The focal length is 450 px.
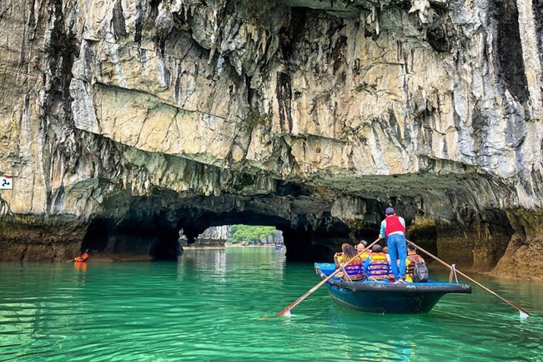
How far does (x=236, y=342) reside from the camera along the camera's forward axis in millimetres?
5695

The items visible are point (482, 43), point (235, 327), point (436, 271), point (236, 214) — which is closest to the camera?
point (235, 327)

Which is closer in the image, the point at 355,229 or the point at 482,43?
the point at 482,43

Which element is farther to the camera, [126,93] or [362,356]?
[126,93]

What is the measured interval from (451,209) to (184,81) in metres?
11.2

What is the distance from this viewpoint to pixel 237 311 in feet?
26.5

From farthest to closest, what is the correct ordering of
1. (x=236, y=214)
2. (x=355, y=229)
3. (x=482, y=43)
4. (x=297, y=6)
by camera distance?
1. (x=236, y=214)
2. (x=355, y=229)
3. (x=297, y=6)
4. (x=482, y=43)

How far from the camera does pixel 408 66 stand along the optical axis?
13758 mm

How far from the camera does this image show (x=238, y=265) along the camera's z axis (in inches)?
933

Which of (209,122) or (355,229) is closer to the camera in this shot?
(209,122)

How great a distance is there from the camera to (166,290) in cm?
1120

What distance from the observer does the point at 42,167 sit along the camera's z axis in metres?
18.8

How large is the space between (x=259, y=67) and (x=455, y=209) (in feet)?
30.3

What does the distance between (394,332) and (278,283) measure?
289 inches

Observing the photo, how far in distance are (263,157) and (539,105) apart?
29.8 feet

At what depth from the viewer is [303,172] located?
56.2 feet

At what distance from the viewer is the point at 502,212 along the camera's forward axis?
15.3 meters

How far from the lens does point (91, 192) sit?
19797mm

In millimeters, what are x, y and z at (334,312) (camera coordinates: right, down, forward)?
(1126, 2354, 7973)

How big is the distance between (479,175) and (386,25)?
5443 millimetres

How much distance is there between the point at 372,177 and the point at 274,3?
6847 millimetres

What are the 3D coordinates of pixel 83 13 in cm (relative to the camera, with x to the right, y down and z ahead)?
(-657, -586, 1562)

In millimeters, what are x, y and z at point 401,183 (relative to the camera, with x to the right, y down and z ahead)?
(4922, 103, 16906)
